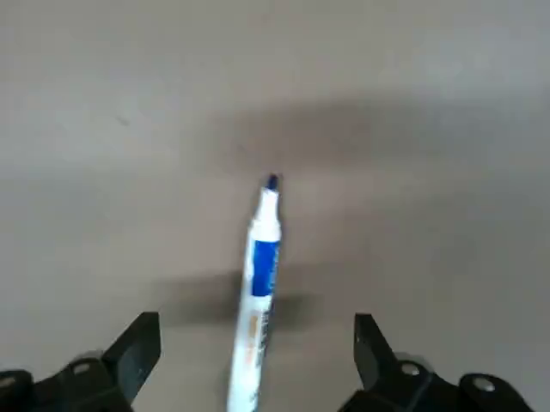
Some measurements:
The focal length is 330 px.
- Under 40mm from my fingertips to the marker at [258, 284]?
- yes
